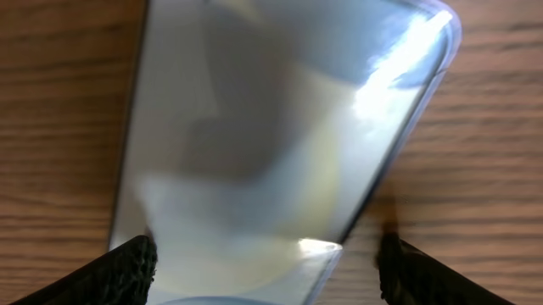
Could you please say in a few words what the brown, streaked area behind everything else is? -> A wood-grain surface
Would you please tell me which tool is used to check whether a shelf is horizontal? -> A spirit level
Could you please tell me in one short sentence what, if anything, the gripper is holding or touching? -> The gripper doesn't appear to be holding anything, though its left fingertip is very close to, and may be touching, a shiny flat object.
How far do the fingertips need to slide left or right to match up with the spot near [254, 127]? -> 0.5 centimeters to the left
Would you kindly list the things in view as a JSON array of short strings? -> ["shiny flat rectangular object", "brown wood-grain surface", "two black gripper fingertips"]
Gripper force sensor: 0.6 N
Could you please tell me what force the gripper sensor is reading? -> 0.6 N
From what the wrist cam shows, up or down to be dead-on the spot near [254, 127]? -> Up
